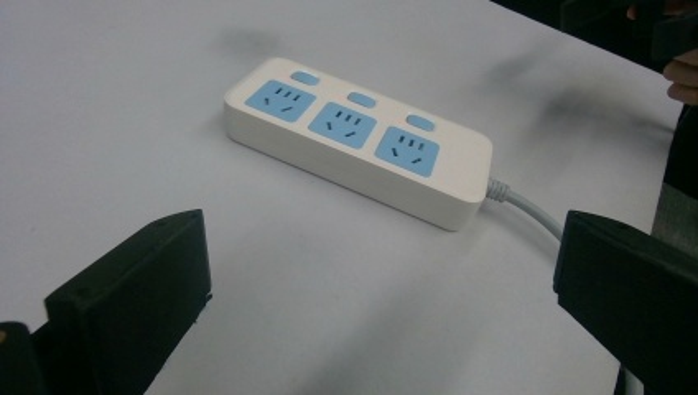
The depth of the point at (374,167) is 20.1 centimeters.
The range offset of the point at (446,140) beyond the point at (325,356) is 7.1 centimeters.
By my estimate, the point at (473,208) is 19.9 centimeters from the camera.
With the point at (326,338) set to zero depth, the point at (228,223) sits at 3.1 centimeters.
